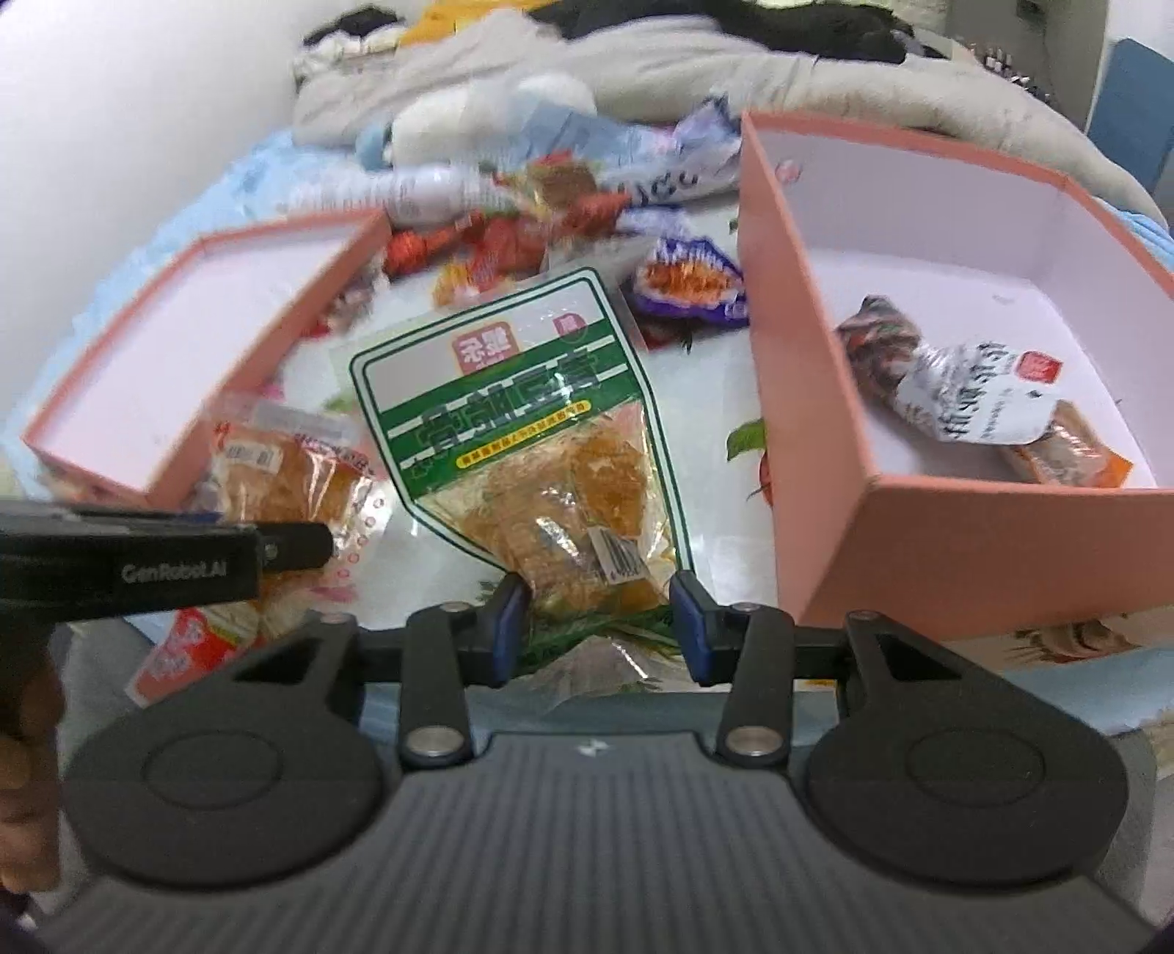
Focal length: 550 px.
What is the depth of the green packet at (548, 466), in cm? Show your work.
Physical span ≈ 8.4 cm
Endpoints: (404, 508), (662, 433)
Span in pixels = √((662 - 404)² + (508 - 433)²) = 269 px
Distance = focal length × physical span / span in pixels = 550 × 8.4 / 269 = 17.2 cm
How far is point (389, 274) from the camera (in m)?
0.436
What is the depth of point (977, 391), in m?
0.242
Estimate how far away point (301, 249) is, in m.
0.501
